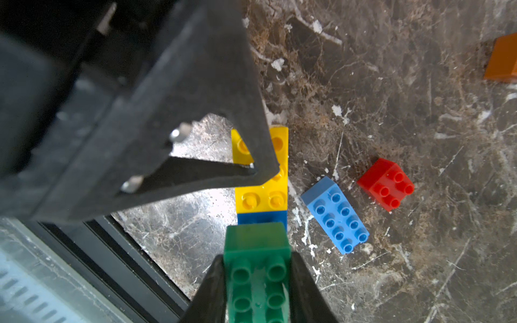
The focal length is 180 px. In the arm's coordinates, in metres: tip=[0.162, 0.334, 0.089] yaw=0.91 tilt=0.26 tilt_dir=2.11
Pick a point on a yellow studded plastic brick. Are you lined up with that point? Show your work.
Yellow studded plastic brick: pixel (264, 197)
Going straight down, the gripper lands at: (259, 264)
Error right in the picture ≈ 0.006 m
Error up in the picture ≈ 0.027 m
Picture right, in the arm's axes = (cos(yaw), sin(yaw)) = (cos(0.91), sin(0.91)) = (0.614, 0.790)
Picture up, in the arm's axes = (-sin(yaw), cos(yaw)) = (-0.790, 0.614)
Move = error right × picture right + error up × picture up = 0.006 × (0.614, 0.790) + 0.027 × (-0.790, 0.614) = (-0.018, 0.021) m
New position = tip + move = (0.162, 0.334) + (-0.018, 0.021) = (0.144, 0.355) m
Length of the move = √((-0.018)² + 0.021²) = 0.028 m
Lined up (within 0.02 m)? 0.028 ≥ 0.02, so no
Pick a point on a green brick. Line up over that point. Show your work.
Green brick: pixel (257, 248)
Going straight down, the gripper lands at: (259, 264)
Error right in the picture ≈ -0.001 m
Error up in the picture ≈ 0.014 m
Picture right, in the arm's axes = (cos(yaw), sin(yaw)) = (cos(0.91), sin(0.91)) = (0.614, 0.790)
Picture up, in the arm's axes = (-sin(yaw), cos(yaw)) = (-0.790, 0.614)
Move = error right × picture right + error up × picture up = -0.001 × (0.614, 0.790) + 0.014 × (-0.790, 0.614) = (-0.012, 0.008) m
New position = tip + move = (0.162, 0.334) + (-0.012, 0.008) = (0.150, 0.342) m
Length of the move = √((-0.012)² + 0.008²) = 0.014 m
Lined up before the move (within 0.02 m)? 0.014 < 0.02, so yes
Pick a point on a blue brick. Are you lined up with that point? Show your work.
Blue brick: pixel (325, 201)
Going straight down, the gripper lands at: (259, 264)
Error right in the picture ≈ 0.065 m
Error up in the picture ≈ 0.004 m
Picture right, in the arm's axes = (cos(yaw), sin(yaw)) = (cos(0.91), sin(0.91)) = (0.614, 0.790)
Picture up, in the arm's axes = (-sin(yaw), cos(yaw)) = (-0.790, 0.614)
Move = error right × picture right + error up × picture up = 0.065 × (0.614, 0.790) + 0.004 × (-0.790, 0.614) = (0.037, 0.054) m
New position = tip + move = (0.162, 0.334) + (0.037, 0.054) = (0.199, 0.388) m
Length of the move = √(0.037² + 0.054²) = 0.065 m
Lined up (within 0.02 m)? 0.065 ≥ 0.02, so no
